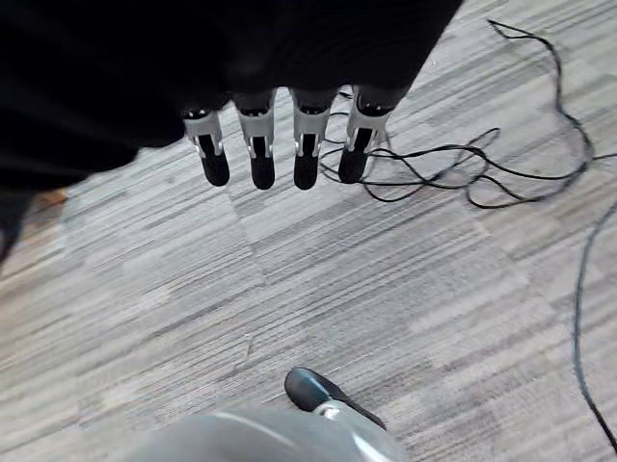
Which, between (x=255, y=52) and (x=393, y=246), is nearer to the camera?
(x=255, y=52)

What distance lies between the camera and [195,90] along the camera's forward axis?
66 millimetres

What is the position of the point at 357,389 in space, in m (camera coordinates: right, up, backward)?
(0.101, -0.259, -0.553)

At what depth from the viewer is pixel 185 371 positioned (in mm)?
631

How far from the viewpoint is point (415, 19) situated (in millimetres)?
63

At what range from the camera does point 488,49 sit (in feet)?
2.597

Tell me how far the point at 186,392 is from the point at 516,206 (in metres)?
0.771

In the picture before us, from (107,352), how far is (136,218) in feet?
1.137

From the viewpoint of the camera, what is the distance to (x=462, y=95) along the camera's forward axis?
2.462ft

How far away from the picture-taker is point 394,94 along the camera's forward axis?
9.6 cm

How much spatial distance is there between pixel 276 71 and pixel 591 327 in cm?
69.2

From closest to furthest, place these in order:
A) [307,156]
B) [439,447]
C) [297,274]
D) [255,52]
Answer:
1. [255,52]
2. [307,156]
3. [439,447]
4. [297,274]

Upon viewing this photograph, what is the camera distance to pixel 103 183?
2.959ft

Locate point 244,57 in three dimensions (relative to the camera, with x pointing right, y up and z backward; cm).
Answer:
(-1.2, 3.9, -6.1)

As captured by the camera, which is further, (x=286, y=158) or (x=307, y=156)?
(x=286, y=158)

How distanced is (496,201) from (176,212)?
29.77 inches

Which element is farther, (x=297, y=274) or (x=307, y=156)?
(x=297, y=274)

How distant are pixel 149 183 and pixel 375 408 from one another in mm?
802

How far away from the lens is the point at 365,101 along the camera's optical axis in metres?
0.109

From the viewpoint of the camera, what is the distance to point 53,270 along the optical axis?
80.7 cm

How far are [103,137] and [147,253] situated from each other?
77.4 centimetres

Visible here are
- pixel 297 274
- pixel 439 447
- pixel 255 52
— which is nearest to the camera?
pixel 255 52

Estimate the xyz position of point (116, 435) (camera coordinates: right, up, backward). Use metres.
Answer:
(-0.369, -0.374, -0.602)
